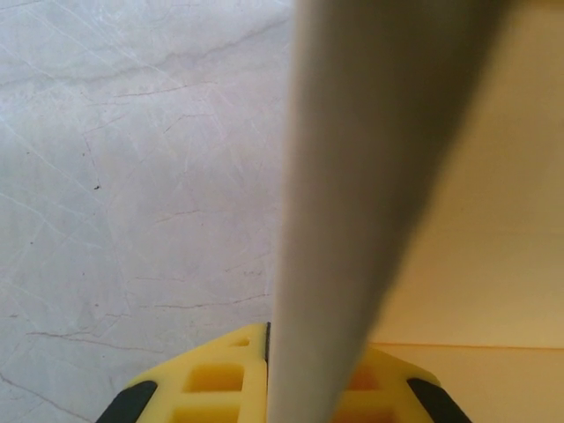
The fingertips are 2.4 centimetres off the floor.
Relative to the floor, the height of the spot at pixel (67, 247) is 0.0 centimetres.
